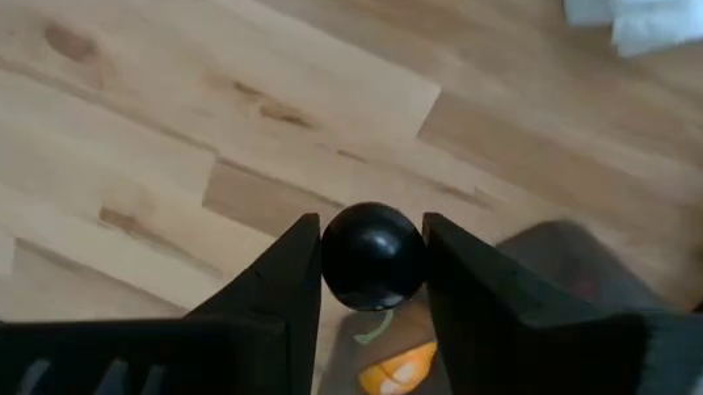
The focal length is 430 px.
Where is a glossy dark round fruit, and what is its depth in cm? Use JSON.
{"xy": [373, 243], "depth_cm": 9.3}
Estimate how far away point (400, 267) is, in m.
0.10
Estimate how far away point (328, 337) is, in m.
0.30
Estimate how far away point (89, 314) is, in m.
0.33
